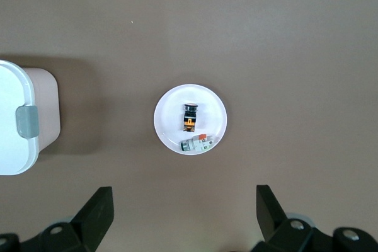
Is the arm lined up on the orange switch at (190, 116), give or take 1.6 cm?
no
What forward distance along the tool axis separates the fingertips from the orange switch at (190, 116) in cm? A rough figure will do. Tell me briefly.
Around 43 cm forward.
